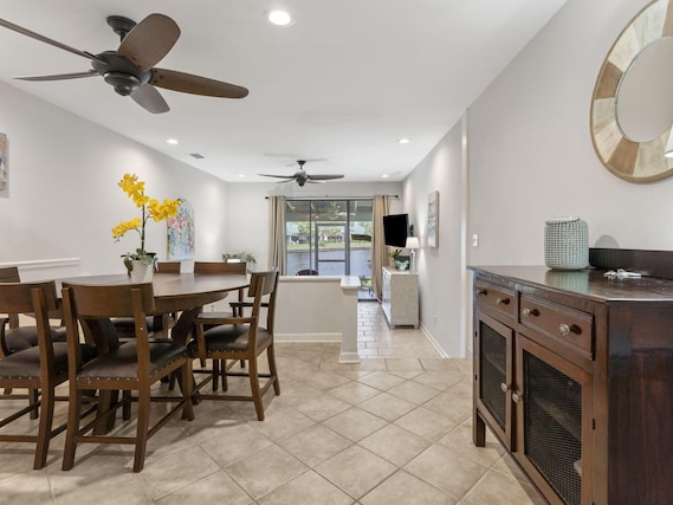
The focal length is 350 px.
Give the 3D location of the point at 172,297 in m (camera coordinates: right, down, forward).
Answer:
(-0.82, 0.22, 1.75)

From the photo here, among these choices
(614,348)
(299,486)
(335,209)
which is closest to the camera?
(614,348)

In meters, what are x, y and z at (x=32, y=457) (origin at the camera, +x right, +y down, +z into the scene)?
(-1.52, 1.02, 1.78)

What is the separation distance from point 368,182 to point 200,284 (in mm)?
6158

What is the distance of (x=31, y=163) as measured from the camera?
10.5ft

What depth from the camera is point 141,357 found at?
1.65 metres

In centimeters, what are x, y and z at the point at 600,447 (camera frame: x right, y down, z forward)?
(67, 49, 85)

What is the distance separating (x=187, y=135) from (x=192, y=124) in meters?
0.46

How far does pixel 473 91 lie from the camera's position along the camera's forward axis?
297 cm

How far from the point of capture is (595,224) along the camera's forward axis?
1626 millimetres

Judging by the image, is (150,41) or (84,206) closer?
(150,41)

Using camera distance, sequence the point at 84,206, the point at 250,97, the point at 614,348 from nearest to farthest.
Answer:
the point at 614,348 → the point at 250,97 → the point at 84,206

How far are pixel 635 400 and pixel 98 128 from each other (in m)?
4.99

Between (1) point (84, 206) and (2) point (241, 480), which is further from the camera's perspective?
(1) point (84, 206)

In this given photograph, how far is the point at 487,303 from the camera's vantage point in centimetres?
158

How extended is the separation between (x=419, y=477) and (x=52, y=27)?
3233mm

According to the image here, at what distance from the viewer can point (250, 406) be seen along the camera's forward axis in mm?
2333

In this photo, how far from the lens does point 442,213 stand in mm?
4456

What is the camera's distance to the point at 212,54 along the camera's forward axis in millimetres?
2453

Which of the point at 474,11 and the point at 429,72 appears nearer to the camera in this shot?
the point at 474,11

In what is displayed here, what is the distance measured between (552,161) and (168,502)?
2.55 metres

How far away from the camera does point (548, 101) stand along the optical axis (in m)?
2.01

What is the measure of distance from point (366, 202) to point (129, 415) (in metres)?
6.64
